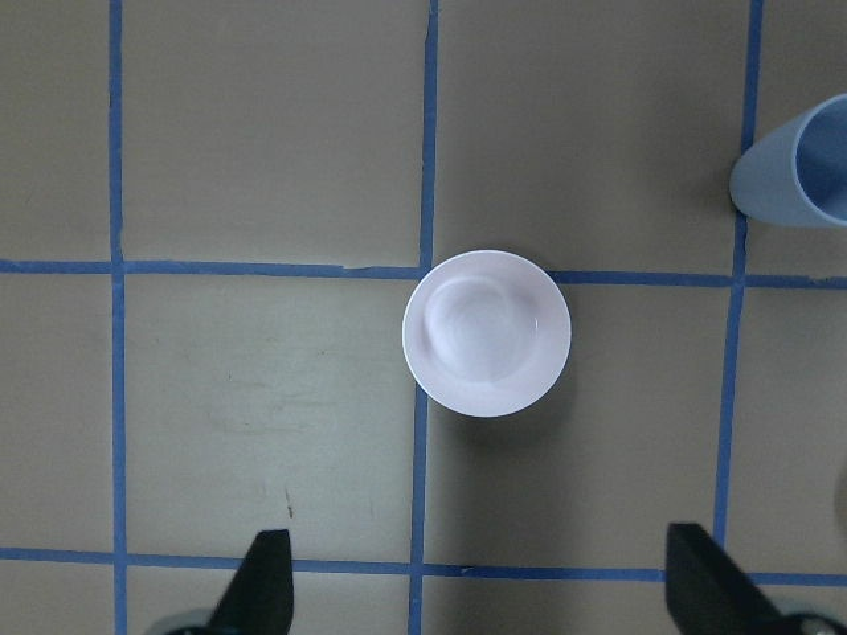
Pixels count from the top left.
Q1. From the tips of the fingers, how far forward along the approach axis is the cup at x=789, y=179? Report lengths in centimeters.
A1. 22.6

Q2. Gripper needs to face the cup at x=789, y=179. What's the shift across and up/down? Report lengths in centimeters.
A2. 20.9 right, 12.0 up

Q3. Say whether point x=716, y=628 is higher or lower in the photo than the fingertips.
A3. lower

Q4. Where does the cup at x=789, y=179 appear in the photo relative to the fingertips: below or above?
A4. above

